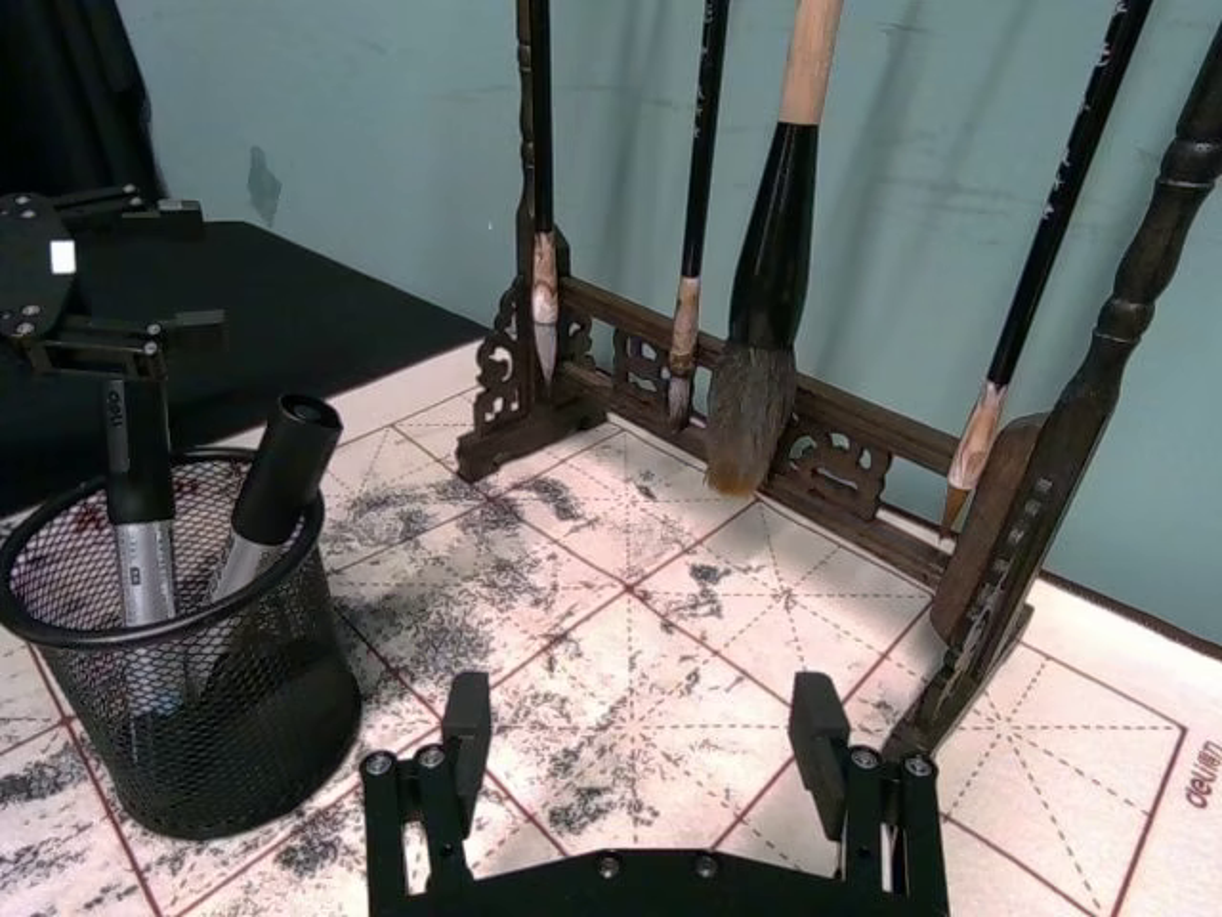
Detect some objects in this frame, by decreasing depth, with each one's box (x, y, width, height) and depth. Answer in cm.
1. calligraphy brush: [529, 0, 30, 386]; 35.7 cm
2. dark wooden brush stand: [456, 0, 766, 755]; 29.1 cm
3. calligraphy brush: [706, 0, 136, 495]; 27.3 cm
4. calligraphy brush: [668, 0, 61, 430]; 26.1 cm
5. black and silver marker: [103, 380, 78, 346]; 23.9 cm
6. calligraphy brush: [941, 0, 210, 537]; 23.7 cm
7. black and silver marker: [191, 394, 153, 296]; 22.5 cm
8. black mesh pen holder: [0, 449, 361, 390]; 21.9 cm

